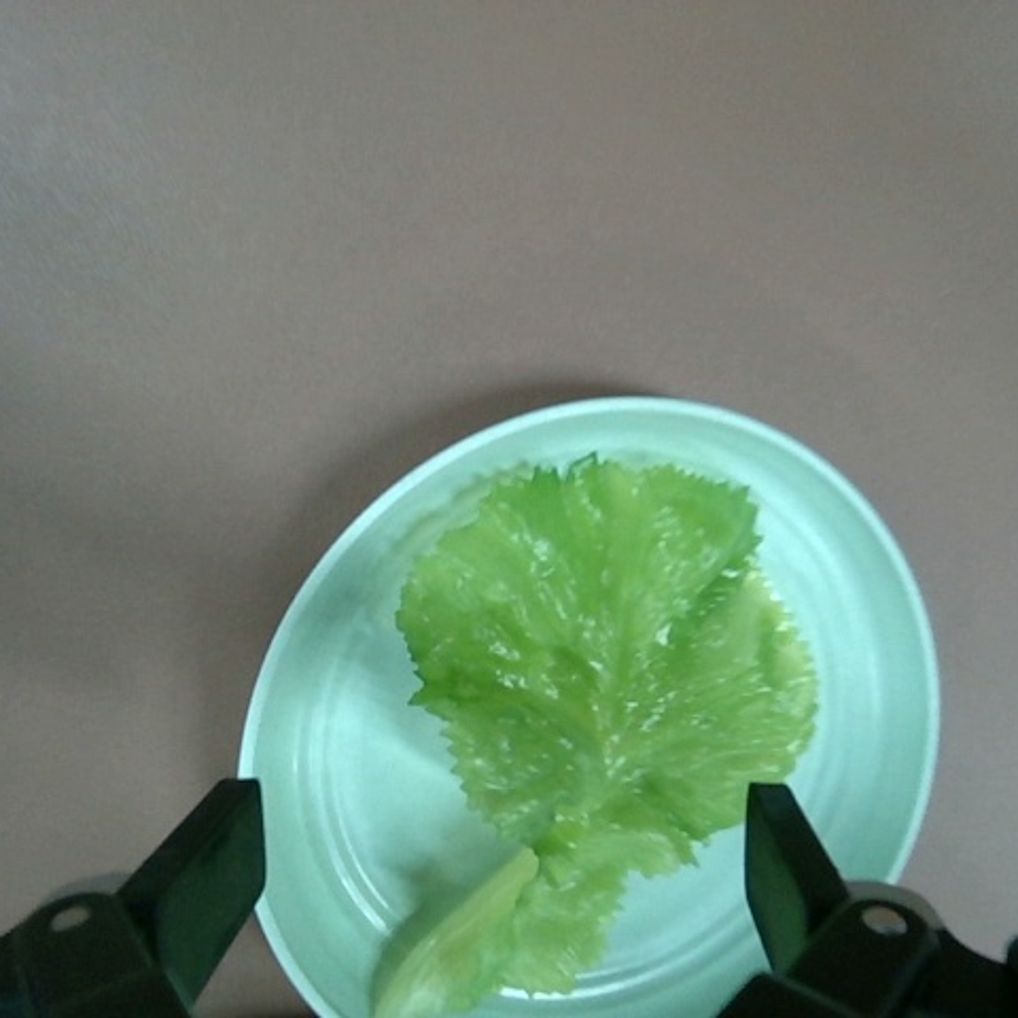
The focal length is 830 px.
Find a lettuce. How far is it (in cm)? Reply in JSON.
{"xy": [613, 662], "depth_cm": 21.9}
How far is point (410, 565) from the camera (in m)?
0.21
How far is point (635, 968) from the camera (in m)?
0.24
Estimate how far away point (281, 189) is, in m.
0.20
